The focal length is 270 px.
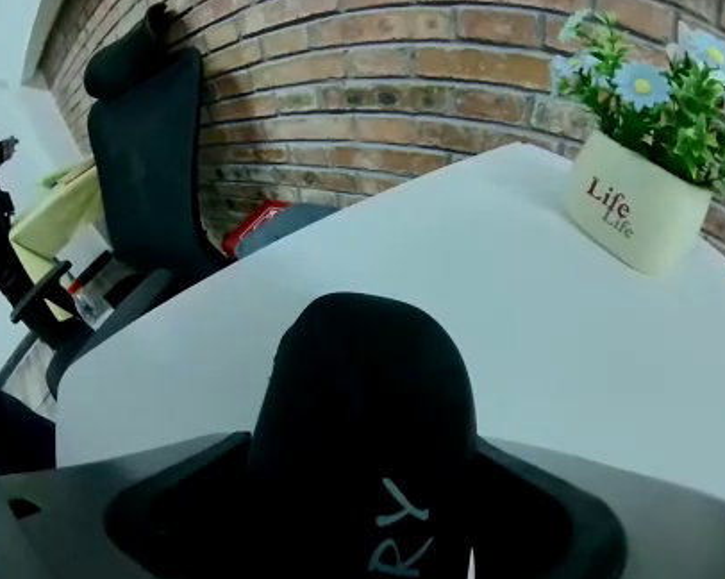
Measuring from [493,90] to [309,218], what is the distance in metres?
0.456

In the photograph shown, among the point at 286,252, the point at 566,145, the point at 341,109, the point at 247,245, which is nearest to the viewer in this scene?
the point at 286,252

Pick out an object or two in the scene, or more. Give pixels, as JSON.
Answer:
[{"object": "flower pot", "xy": [645, 208]}]

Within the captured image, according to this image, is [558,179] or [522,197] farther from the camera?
[558,179]

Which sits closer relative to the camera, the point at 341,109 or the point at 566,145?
the point at 566,145

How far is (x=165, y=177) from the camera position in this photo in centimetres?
52.8

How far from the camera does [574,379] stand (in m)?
0.119

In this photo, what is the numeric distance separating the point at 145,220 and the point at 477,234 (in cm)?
79.9

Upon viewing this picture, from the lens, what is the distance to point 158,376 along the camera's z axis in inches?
5.58

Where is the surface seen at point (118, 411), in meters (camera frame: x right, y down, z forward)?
(-0.155, 0.076, 0.125)

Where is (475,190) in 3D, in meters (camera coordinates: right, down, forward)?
(0.112, -0.099, 0.251)

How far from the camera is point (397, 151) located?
48.6 cm

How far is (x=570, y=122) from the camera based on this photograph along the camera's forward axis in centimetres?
31.4

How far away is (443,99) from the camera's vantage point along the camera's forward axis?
0.384 metres

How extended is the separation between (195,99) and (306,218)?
0.358m

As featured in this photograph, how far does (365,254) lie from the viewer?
199 millimetres

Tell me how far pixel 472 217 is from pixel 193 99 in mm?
586

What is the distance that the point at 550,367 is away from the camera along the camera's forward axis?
0.126 m
